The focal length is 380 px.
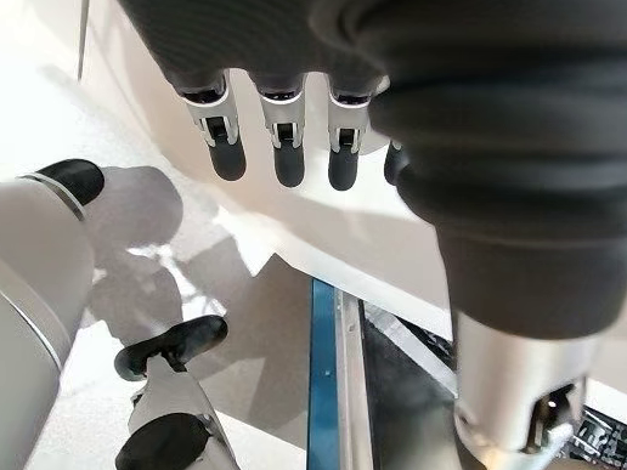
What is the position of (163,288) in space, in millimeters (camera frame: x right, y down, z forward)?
(-268, 96, 676)

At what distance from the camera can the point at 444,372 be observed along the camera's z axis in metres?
0.737

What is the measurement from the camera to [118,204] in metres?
0.629

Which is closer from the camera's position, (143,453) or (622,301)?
(622,301)

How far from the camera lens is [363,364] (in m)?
0.483

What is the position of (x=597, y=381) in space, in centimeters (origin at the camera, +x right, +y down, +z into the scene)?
(18.7, 9.7, 24.6)

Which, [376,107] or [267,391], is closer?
[376,107]

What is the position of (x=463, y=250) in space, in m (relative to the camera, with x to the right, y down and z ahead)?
(0.026, 0.003, 0.066)

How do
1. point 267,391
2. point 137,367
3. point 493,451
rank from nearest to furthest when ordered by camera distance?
point 493,451, point 137,367, point 267,391

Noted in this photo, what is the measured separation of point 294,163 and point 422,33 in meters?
0.139

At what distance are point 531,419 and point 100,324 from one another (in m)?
0.711

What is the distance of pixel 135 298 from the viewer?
66.0 centimetres

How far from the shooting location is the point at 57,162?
0.592m

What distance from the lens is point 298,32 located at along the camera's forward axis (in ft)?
0.242

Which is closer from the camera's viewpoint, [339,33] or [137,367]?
[339,33]

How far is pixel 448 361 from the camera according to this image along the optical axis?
28.68 inches

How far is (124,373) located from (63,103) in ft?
1.417

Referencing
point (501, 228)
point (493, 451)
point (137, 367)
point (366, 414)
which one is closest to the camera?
point (501, 228)

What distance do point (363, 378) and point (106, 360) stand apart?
1.533 ft

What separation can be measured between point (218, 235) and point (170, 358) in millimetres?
229

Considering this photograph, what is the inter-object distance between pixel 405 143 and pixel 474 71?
0.050 feet

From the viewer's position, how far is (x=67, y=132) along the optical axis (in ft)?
1.940

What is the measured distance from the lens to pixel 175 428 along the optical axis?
360 millimetres
